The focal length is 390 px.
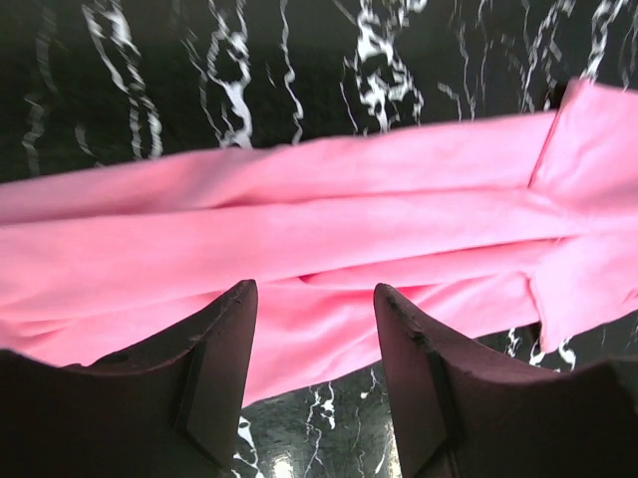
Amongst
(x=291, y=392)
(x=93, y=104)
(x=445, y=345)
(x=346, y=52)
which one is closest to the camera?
(x=445, y=345)

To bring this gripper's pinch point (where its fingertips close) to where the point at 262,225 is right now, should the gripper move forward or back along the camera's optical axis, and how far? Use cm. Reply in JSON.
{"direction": "forward", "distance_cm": 8.9}

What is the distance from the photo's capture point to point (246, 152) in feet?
0.79

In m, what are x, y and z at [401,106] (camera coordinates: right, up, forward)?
(0.058, 0.099, 0.281)

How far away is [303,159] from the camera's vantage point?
0.24m

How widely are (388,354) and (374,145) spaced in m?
0.17

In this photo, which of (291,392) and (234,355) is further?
(291,392)

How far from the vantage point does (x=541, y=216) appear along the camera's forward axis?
0.32m

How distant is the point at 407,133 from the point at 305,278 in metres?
0.12

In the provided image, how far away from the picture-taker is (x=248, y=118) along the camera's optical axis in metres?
0.24

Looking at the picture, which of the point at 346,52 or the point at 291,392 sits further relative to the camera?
the point at 291,392

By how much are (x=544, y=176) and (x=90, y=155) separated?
1.115ft

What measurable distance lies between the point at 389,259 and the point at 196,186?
0.14m

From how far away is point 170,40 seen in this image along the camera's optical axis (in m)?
0.22

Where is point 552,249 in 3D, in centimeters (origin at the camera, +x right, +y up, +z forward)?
(20.0, -0.6, 33.3)

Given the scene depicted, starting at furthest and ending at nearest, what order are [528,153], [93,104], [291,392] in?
[528,153] → [291,392] → [93,104]

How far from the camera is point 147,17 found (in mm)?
216

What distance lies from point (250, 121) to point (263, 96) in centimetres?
1.8

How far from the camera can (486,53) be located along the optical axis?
0.30 metres

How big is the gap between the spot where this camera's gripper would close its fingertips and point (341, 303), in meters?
0.13

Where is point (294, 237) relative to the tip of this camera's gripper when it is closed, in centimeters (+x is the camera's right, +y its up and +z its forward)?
(-1.4, 2.3, 9.7)

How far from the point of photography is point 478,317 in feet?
1.08

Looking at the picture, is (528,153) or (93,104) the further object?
(528,153)

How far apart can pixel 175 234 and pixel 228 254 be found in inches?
1.26

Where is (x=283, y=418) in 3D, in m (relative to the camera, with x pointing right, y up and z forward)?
(-0.028, -0.133, 0.293)

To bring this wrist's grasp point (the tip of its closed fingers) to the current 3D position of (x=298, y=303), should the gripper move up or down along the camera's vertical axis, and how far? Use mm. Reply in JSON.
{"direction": "down", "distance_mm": 22}

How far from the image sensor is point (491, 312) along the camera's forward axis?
335 mm
